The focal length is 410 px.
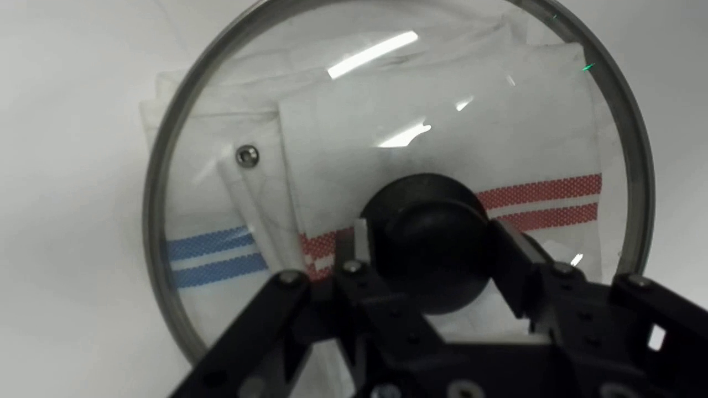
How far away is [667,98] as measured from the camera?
10.91 inches

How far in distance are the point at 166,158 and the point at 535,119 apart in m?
0.180

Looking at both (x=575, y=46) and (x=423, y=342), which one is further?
(x=575, y=46)

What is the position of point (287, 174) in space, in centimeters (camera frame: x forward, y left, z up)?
(18.7, 3.1, 1.2)

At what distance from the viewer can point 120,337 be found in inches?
8.53

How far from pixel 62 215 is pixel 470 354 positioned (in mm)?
205

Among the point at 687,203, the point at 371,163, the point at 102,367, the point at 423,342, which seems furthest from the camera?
the point at 687,203

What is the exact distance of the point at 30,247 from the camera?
0.656 ft

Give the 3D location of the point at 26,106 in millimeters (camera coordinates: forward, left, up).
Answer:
(190, 154, 44)

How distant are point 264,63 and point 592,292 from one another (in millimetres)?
173

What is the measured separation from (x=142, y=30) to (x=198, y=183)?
0.256 feet

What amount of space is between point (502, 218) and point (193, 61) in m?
0.172

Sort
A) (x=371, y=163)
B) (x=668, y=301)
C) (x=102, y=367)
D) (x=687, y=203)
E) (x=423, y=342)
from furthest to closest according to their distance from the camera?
(x=687, y=203) → (x=102, y=367) → (x=371, y=163) → (x=668, y=301) → (x=423, y=342)

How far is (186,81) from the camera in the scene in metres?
0.196

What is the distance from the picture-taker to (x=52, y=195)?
199 mm

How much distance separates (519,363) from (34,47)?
23.4 cm

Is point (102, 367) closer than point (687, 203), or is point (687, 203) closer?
point (102, 367)

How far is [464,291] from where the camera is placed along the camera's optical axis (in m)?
0.162

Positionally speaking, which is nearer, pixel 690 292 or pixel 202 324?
pixel 202 324

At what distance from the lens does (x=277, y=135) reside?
0.611ft

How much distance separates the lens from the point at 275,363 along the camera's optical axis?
0.093m

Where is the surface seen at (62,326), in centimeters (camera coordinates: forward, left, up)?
(20.9, 15.1, -6.5)

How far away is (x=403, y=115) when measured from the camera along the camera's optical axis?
0.184m
